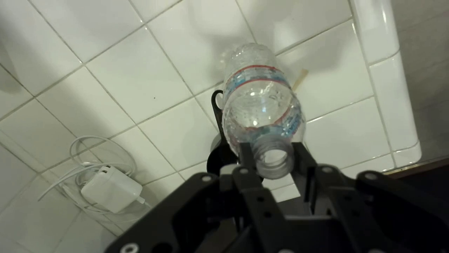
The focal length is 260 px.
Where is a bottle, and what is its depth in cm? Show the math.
Location: (262, 114)
Endpoints: (224, 131), (294, 94)
Apparent span = sqrt((294 - 224)**2 + (131 - 94)**2) = 79 px
Physical span ~ 6.2 cm
Distance = focal length * physical span / apparent span = 260 * 6.2 / 79 = 20.4 cm
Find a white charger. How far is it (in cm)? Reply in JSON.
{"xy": [111, 189], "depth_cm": 44.9}
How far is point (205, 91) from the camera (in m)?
0.367
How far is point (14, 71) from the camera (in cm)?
37.3
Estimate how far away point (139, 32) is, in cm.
32.9
